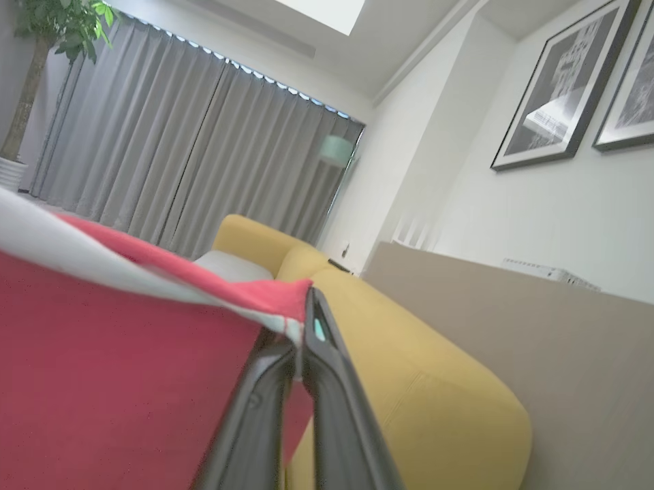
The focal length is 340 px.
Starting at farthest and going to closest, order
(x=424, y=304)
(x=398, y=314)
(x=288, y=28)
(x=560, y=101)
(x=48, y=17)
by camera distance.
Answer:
(x=288, y=28), (x=48, y=17), (x=560, y=101), (x=424, y=304), (x=398, y=314)

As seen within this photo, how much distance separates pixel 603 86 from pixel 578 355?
102.3 centimetres

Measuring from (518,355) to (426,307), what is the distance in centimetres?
42.3

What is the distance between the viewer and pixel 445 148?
6.167 feet

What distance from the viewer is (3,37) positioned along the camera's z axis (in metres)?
2.299

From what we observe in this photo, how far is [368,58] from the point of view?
306.1 cm

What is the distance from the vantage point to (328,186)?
368.4 centimetres

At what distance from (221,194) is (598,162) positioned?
3.068 meters

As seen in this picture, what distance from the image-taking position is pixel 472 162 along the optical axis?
6.033 feet

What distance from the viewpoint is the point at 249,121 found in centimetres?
348.6

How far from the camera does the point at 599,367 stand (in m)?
0.570

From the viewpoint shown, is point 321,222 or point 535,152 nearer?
point 535,152

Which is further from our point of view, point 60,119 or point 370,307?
point 60,119

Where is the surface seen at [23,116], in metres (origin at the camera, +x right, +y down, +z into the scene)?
(-2.429, -1.043, 2.506)

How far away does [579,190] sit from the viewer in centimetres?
112.0

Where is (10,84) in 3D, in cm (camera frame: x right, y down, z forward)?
(-253.1, -130.2, 249.2)

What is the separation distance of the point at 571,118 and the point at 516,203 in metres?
0.324

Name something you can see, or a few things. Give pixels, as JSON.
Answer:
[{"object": "garment", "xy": [30, 354]}]
